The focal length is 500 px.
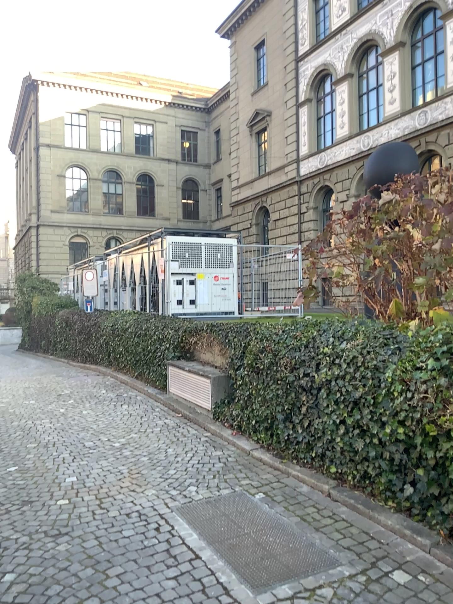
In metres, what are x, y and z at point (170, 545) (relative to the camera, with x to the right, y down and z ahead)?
(-0.37, 1.66, 3.33)

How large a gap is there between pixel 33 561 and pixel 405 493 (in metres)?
2.52

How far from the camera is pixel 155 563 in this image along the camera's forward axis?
311cm

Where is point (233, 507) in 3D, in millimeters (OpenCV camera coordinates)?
(62, 1625, 3840)

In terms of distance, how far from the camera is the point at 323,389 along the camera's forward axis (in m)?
4.45

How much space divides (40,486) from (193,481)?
1.34m

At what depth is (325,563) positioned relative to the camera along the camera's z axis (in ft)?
9.96

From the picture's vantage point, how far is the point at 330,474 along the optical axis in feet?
14.0

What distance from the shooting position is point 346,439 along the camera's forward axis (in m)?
4.09

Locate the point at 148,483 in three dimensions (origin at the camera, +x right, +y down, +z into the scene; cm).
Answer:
(-67, 164, 437)

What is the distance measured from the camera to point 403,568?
2961mm

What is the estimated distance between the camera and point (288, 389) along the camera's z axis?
493 centimetres

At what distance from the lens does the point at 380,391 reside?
376 centimetres

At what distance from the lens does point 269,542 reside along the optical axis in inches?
130
